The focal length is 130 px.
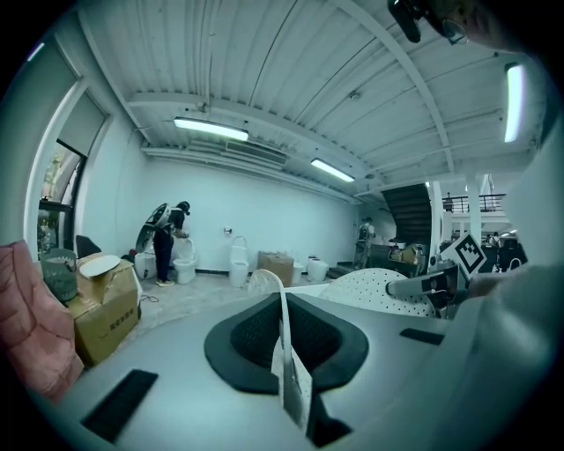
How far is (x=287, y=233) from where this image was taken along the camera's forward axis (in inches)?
146.42

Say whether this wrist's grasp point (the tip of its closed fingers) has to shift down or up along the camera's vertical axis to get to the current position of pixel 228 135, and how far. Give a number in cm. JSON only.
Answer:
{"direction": "up", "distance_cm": 154.0}

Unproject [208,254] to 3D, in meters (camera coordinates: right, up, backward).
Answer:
(-1.698, -0.643, -2.875)

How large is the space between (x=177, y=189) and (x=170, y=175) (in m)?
0.407

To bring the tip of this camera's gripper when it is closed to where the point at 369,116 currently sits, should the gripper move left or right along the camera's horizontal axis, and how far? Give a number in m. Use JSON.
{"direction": "right", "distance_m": 1.294}

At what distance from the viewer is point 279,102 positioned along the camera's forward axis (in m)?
1.504

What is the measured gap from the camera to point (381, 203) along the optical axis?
4.464 m

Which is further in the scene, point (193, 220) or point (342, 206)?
point (342, 206)

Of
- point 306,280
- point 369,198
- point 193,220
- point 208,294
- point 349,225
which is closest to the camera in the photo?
point 208,294

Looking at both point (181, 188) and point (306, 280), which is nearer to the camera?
point (181, 188)

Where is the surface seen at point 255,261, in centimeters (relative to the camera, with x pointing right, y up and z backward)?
(-66.6, -88.7, -333.8)

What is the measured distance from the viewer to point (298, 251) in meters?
3.857

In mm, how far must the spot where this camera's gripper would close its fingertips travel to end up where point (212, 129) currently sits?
2481

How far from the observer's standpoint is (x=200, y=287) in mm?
2126

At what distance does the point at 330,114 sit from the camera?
1.590 metres

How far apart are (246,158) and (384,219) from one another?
6.781 m

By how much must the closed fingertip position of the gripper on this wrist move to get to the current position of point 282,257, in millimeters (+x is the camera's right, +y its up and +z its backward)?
(21, -623, -2757)

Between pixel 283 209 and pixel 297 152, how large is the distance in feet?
4.975

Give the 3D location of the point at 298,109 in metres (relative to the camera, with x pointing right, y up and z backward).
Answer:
(0.254, 1.736, -1.598)

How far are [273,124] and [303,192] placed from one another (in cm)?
241.4

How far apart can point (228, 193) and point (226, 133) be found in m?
1.510

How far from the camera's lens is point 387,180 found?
306.6 centimetres

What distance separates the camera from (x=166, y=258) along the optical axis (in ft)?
6.078

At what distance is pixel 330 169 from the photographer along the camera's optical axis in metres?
2.556

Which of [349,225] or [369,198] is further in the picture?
[349,225]

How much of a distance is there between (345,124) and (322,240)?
3289 mm

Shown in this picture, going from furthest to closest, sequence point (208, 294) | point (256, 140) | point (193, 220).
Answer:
point (193, 220) > point (256, 140) > point (208, 294)
